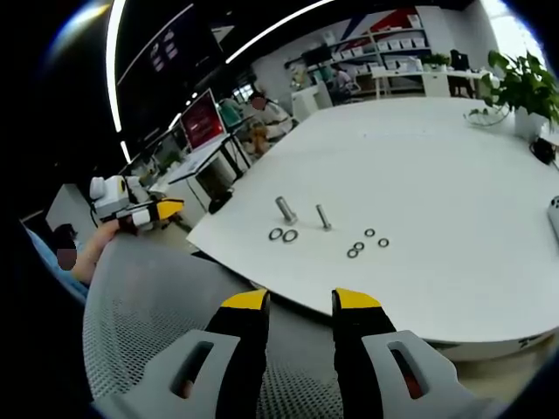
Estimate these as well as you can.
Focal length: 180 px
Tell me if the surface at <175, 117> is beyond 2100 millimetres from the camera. yes
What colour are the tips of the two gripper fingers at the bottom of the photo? The tips of the gripper fingers are yellow.
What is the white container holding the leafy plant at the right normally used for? Holding a growing plant
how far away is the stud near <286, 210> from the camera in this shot approximately 404 millimetres
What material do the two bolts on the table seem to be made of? Metal
